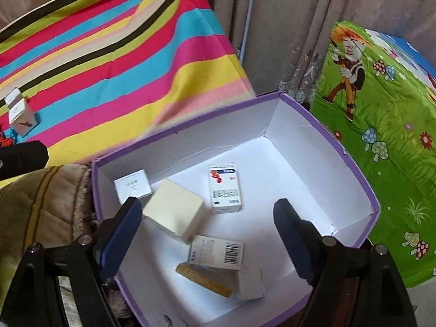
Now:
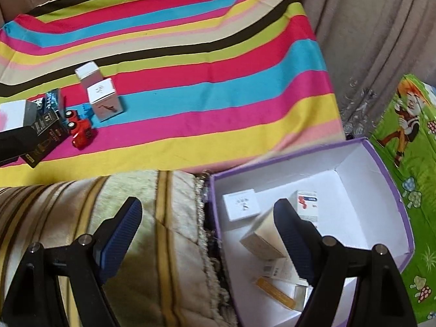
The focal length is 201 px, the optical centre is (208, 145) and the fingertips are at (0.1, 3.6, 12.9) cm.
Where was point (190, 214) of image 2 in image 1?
[68, 198]
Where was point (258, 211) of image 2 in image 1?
[148, 191]
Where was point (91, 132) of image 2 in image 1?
[13, 148]
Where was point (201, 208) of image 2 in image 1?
[83, 193]
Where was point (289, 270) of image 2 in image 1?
[210, 253]
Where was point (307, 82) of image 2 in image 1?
[188, 49]
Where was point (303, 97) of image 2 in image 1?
[183, 64]
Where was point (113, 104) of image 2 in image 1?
[28, 120]
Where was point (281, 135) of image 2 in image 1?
[161, 109]
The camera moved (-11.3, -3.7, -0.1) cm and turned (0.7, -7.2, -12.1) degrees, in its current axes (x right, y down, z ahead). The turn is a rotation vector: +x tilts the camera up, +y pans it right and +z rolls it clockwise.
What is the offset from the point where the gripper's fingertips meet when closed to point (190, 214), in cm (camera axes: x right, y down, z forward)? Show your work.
Same point in image 1: (68, 198)
Lens distortion: too large to triangulate
Estimated depth ~ 17.6 cm
Right of the camera ~ -1.6 cm
Down from the camera ~ 6.3 cm
From the fingertips = (right, down, depth) - fingertips = (-1.6, 6.3, 17.6) - (0.1, 3.6, 12.9) = (-1.7, 2.7, 4.7) cm
Between the fingers? no
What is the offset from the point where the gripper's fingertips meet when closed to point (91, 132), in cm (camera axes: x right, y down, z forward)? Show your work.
Same point in image 1: (13, 148)
Lens distortion: too large to triangulate
Estimated depth ~ 24.3 cm
Right of the camera ~ -16.2 cm
Down from the camera ~ -1.8 cm
From the fingertips = (right, down, depth) - fingertips = (-16.2, -1.8, 24.3) - (0.1, 3.6, 12.9) = (-16.3, -5.4, 11.4) cm
Between the fingers? no
